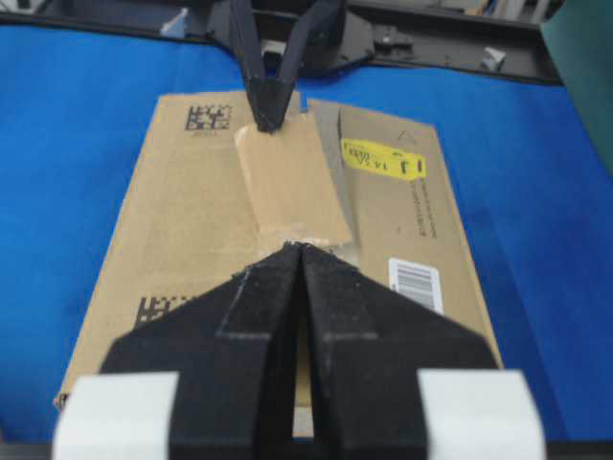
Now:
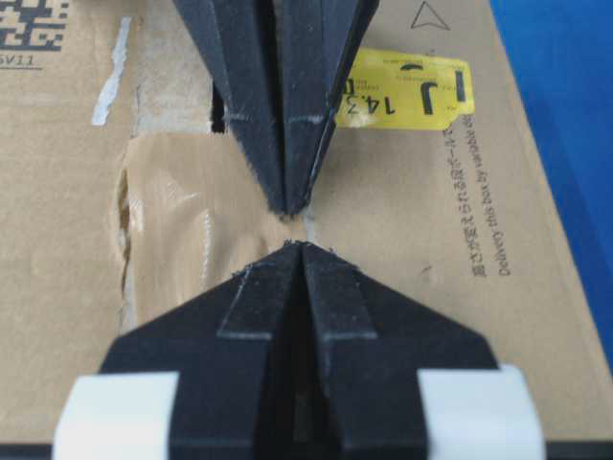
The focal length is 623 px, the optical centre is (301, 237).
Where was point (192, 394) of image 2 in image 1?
on the gripper
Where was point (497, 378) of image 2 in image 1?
on the gripper
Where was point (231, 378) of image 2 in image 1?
on the gripper
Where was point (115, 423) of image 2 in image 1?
on the gripper
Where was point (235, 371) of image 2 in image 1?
on the gripper
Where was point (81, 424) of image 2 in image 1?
on the gripper
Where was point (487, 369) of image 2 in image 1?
on the gripper
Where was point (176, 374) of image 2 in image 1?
on the gripper
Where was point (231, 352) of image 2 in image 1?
on the gripper
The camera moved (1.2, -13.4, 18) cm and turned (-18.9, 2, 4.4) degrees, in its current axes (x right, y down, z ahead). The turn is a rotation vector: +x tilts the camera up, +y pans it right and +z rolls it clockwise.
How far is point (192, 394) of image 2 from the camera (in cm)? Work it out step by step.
Match in image 1: it moves with the camera, so can't triangulate
Estimated depth ≈ 8.1 cm
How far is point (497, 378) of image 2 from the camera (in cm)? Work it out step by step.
Match in image 1: it moves with the camera, so can't triangulate
Estimated depth ≈ 8.4 cm
